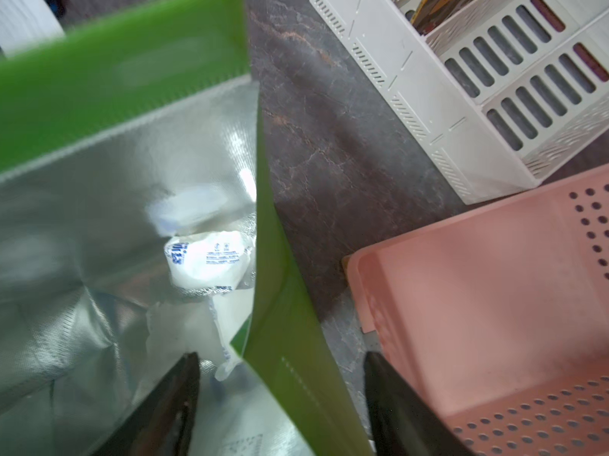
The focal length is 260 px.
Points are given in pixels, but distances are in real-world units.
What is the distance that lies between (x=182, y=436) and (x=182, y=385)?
0.01 meters

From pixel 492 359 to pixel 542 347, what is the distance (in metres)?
0.06

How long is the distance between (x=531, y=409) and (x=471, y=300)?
4.25 inches

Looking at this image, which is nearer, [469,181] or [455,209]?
[469,181]

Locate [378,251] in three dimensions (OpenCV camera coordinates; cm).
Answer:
(8.6, 2.6, 32.0)

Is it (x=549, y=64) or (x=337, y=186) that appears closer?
(x=337, y=186)

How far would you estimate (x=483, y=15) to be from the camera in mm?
337

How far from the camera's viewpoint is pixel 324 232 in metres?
0.32

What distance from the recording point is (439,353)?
1.034 feet

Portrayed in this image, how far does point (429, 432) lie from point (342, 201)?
0.896ft

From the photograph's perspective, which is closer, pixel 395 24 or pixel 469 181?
pixel 395 24

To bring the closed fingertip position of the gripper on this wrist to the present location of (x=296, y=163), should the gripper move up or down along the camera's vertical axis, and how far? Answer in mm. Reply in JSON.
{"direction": "up", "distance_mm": 125}

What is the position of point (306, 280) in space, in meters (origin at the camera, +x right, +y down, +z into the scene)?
(0.001, 0.058, 0.312)

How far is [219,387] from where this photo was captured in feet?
0.91

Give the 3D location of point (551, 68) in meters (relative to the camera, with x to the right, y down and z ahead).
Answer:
(0.309, -0.188, 0.356)

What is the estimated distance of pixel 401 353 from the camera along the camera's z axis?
310mm

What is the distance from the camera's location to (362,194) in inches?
12.88

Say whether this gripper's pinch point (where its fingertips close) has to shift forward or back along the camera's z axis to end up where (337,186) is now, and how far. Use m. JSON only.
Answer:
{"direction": "forward", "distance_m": 0.230}

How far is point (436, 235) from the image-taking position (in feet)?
1.07

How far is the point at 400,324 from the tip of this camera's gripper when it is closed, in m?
0.25

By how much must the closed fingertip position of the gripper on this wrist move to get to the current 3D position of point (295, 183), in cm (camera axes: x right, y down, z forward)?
(-0.8, -10.1, 22.6)

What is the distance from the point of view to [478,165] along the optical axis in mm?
285

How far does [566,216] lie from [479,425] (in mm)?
243

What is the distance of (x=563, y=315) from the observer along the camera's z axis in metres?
0.33

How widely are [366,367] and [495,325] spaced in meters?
0.31
